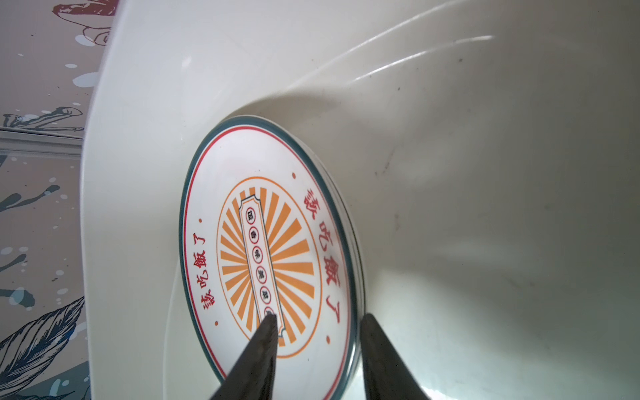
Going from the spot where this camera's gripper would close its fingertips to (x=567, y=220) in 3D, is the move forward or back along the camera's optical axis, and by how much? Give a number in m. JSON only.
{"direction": "back", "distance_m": 0.020}

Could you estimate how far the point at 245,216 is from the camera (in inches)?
6.22

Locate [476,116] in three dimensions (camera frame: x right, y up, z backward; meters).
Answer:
(0.061, 0.029, -0.086)

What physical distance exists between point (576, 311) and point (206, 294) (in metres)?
0.217

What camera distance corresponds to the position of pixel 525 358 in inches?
3.27

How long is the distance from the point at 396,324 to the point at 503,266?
5.5cm

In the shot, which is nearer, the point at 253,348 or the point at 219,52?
the point at 253,348

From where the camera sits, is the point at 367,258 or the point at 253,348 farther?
the point at 367,258

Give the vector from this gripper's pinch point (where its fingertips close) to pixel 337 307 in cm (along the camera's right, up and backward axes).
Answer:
(1.0, -0.1, -1.7)

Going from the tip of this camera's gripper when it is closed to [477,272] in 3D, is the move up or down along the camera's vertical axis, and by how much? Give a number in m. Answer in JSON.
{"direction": "up", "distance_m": 0.022}

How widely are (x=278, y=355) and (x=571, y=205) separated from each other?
6.22 inches

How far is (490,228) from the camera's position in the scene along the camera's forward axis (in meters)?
0.087

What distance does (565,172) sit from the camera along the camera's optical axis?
73mm

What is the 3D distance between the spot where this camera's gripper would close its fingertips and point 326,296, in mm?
23

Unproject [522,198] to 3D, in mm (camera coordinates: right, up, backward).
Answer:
(73, -1, -81)

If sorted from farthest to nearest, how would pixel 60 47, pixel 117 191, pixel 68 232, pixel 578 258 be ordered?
pixel 68 232 → pixel 60 47 → pixel 117 191 → pixel 578 258

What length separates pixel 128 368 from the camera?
180 millimetres

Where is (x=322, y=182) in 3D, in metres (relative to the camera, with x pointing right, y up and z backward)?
(0.002, 0.007, -0.108)

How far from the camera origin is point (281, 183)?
131 millimetres

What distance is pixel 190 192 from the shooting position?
0.189m

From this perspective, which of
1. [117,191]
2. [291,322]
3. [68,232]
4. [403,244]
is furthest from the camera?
[68,232]

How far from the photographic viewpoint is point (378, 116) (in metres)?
0.109

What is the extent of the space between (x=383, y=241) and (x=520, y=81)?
79mm

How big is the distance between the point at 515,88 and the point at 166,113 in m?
0.196

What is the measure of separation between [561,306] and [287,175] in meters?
0.121

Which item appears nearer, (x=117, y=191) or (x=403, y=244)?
(x=403, y=244)

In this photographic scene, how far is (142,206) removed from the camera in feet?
0.655
